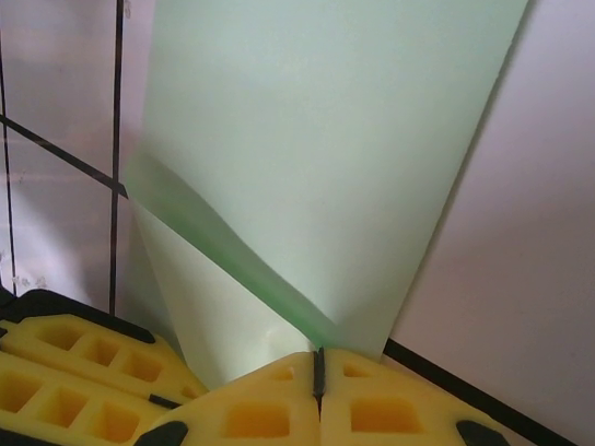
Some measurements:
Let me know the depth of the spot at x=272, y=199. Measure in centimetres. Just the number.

10.2

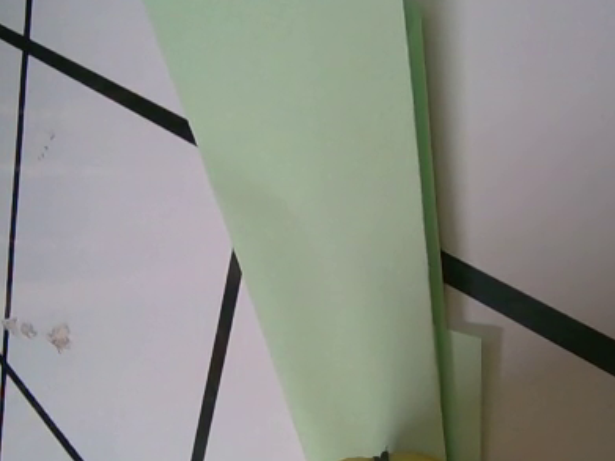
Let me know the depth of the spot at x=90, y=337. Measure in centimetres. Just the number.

16.3

